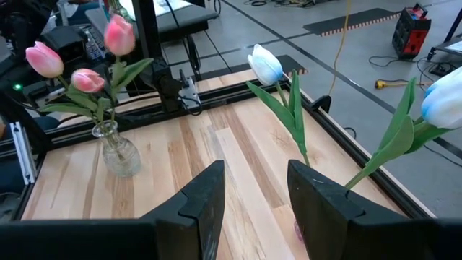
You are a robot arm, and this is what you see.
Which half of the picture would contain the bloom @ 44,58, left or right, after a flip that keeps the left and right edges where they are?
left
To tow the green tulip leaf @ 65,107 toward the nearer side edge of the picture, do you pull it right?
no
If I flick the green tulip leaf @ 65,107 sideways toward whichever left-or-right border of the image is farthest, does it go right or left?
right
